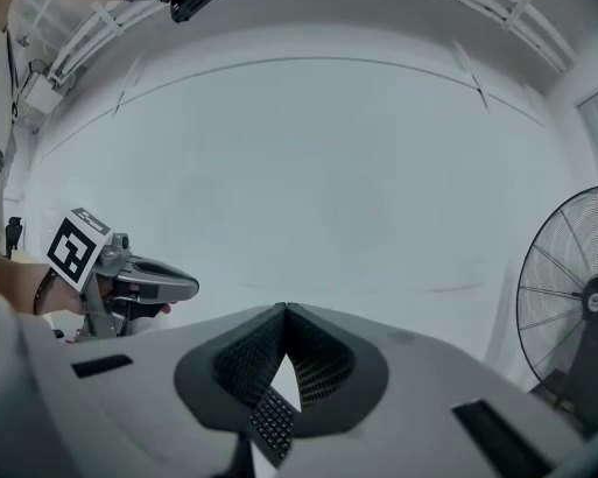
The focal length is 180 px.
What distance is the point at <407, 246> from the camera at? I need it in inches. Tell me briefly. Depth: 23.7 in.
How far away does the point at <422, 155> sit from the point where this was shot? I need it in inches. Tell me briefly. Somewhere near 23.1 in.
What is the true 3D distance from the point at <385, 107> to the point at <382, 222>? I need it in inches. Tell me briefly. Just about 19.1 in.
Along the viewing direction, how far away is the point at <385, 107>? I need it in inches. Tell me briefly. About 23.1 in from the camera.
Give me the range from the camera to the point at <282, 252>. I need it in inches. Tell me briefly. Looks like 24.5 in.
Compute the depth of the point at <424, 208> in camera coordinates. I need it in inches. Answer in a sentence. It's 23.4 in away.
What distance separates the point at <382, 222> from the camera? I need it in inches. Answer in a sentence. It's roughly 23.7 in from the lens.
